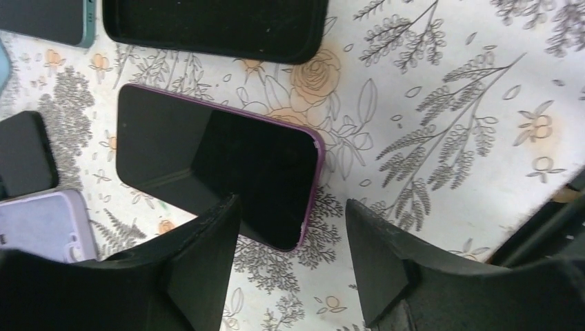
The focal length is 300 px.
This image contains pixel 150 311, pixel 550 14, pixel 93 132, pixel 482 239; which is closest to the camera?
pixel 150 311

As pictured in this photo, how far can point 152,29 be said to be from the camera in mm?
185

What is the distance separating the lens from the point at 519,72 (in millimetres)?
115

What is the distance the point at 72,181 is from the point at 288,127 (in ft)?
0.718

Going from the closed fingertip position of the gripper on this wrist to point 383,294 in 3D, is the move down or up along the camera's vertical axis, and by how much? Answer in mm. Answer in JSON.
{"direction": "down", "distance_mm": 19}

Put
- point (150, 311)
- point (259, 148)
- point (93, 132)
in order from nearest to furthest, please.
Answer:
point (150, 311) → point (259, 148) → point (93, 132)

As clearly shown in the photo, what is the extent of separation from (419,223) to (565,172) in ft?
0.190

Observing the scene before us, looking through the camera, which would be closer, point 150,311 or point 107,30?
point 150,311

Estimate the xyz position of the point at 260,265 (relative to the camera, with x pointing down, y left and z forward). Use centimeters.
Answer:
(6.0, 2.1, 18.3)

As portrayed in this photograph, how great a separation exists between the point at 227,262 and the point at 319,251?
0.180ft

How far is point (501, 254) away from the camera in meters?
0.128

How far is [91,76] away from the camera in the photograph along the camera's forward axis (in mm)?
222

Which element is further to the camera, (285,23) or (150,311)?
(285,23)

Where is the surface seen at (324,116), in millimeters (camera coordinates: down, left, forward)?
(-26, -16, 151)

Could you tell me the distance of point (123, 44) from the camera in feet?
0.666

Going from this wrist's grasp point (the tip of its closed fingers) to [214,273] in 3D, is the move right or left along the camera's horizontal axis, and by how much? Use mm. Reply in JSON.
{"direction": "left", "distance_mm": 28}

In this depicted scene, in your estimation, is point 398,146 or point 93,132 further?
point 93,132

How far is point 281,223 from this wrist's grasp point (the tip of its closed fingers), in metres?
0.021

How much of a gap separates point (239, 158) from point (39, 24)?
0.202 m

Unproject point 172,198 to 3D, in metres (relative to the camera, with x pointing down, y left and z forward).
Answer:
(0.020, 0.082, 0.199)

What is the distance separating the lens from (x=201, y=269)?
0.096 meters

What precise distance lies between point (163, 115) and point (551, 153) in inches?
7.78

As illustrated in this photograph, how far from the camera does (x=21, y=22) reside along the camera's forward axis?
0.772 ft

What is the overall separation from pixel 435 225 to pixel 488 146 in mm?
41

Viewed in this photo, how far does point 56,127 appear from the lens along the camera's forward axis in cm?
25.2

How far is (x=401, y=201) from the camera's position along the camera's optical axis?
141 mm

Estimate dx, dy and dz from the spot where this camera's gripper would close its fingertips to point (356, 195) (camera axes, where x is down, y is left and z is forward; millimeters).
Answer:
(-5, -34, 1)
